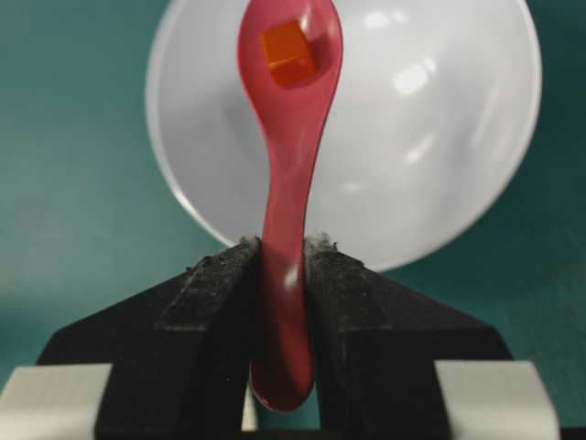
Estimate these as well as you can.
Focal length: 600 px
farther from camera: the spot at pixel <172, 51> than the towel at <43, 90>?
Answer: towel not found
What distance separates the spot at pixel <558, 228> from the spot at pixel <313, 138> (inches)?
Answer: 5.9 inches
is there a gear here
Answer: nope
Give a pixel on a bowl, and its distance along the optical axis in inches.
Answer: <439, 138>, 10.4 inches
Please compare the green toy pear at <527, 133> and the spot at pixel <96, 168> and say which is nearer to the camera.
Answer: not in frame
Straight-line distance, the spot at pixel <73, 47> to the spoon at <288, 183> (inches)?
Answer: 9.6 inches
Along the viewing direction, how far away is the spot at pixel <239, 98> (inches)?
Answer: 11.4 inches
